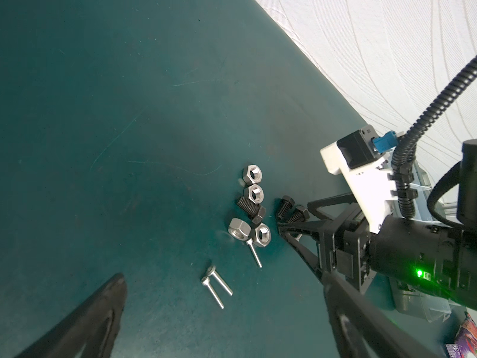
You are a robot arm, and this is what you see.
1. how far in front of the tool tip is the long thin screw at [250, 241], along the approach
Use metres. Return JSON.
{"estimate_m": 0.119}
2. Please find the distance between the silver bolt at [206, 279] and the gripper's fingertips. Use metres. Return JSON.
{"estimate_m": 0.120}
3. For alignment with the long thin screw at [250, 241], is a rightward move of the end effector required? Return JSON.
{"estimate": true}
